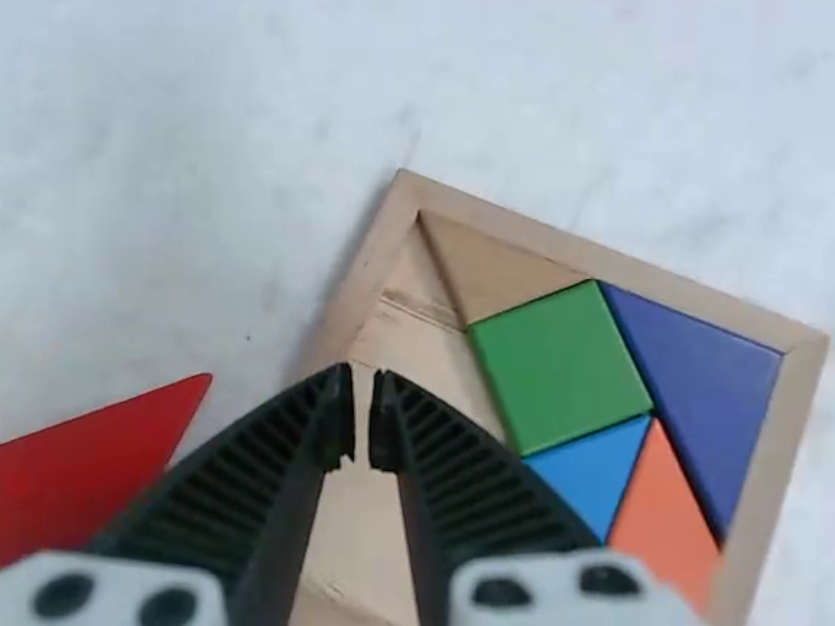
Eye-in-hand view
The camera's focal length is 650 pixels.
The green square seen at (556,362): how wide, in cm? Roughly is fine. I'd estimate 3 cm.
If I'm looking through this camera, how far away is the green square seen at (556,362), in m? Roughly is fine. Looks like 0.16 m.
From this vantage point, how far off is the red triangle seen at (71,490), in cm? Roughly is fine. About 16 cm.
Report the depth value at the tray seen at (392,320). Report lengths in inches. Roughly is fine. It's 7 in away.
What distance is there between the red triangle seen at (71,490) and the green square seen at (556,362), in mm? I'd say 124 mm.
